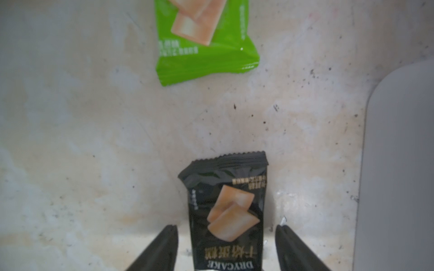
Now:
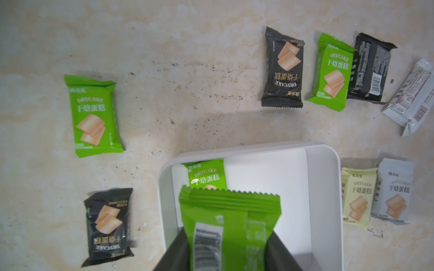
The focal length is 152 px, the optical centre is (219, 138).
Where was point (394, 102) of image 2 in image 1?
out of view
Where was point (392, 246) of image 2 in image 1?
out of view
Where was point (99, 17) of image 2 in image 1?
out of view
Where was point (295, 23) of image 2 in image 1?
out of view
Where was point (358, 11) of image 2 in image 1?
out of view
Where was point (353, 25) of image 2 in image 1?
out of view
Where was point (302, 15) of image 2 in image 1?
out of view
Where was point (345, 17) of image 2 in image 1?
out of view
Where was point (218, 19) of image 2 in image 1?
out of view
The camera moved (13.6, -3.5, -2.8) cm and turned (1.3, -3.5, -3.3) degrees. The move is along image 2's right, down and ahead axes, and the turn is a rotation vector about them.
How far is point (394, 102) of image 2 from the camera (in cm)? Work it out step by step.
Match in image 1: out of view, so can't triangulate
Depth ≈ 28.9 cm
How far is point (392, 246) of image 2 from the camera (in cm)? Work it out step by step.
Match in image 1: out of view, so can't triangulate
Depth ≈ 31.2 cm
